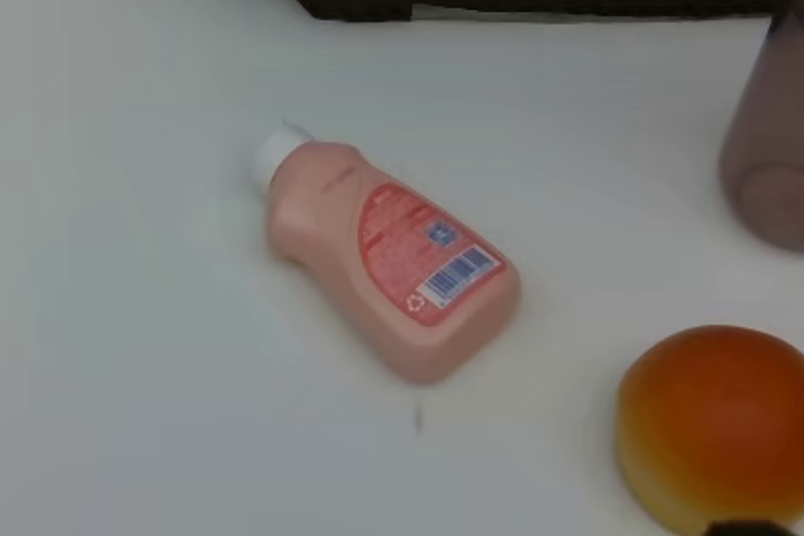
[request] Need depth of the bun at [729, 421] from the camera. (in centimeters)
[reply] about 36.5 centimeters
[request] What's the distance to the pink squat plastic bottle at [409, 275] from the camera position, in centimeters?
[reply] about 41.1 centimeters
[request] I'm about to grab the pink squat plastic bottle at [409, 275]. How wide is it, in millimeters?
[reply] about 47 millimeters
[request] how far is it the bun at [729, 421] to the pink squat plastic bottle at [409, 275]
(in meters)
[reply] about 0.108 meters
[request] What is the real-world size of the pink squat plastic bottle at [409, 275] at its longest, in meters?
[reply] about 0.112 meters
